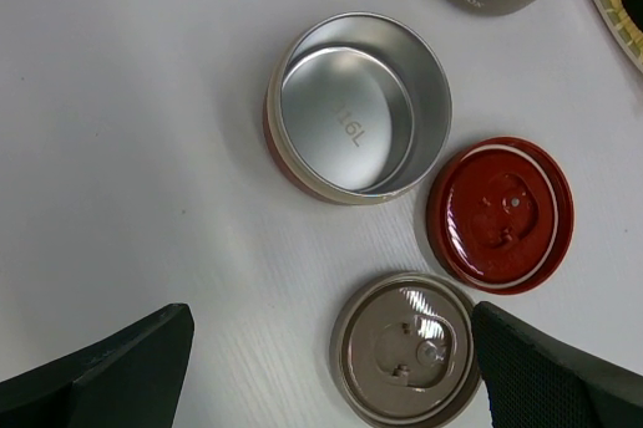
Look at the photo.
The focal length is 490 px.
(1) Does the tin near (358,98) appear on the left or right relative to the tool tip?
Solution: right
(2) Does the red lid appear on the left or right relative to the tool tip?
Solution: right
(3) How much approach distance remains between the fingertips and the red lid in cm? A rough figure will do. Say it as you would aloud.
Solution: eighteen centimetres
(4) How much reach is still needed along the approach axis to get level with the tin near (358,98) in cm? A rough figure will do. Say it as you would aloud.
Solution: twenty-one centimetres
